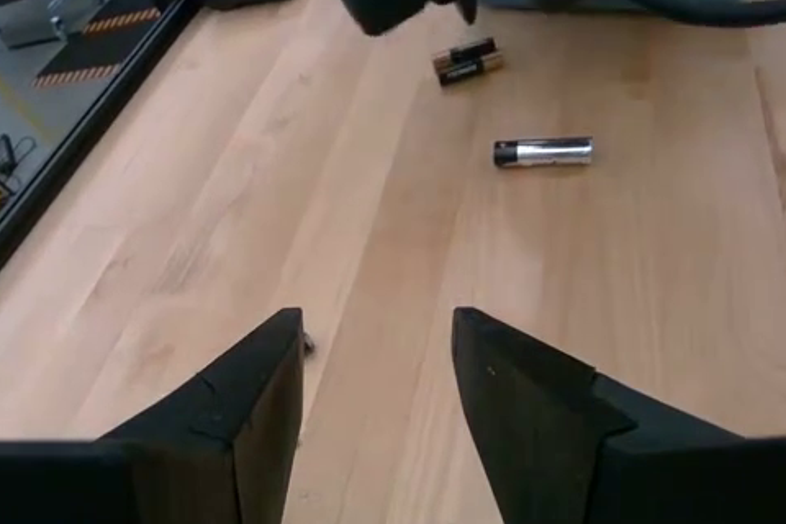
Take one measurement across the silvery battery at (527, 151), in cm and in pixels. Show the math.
Actual size ≈ 4.8 cm
Endpoints: (493, 153), (591, 150)
Apparent size = √((591 − 493)² + (153 − 150)²) = 98 px
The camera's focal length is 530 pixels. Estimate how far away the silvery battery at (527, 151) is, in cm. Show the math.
Distance from the camera = focal length × actual size / apparent size = 530 × 4.8 / 98 = 26.0 cm
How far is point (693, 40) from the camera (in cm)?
29.9
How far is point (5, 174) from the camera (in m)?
2.649
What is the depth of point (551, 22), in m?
0.356
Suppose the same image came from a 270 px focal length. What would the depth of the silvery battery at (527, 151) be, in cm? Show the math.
Distance from the camera = focal length × actual size / apparent size = 270 × 4.8 / 98 = 13.2 cm
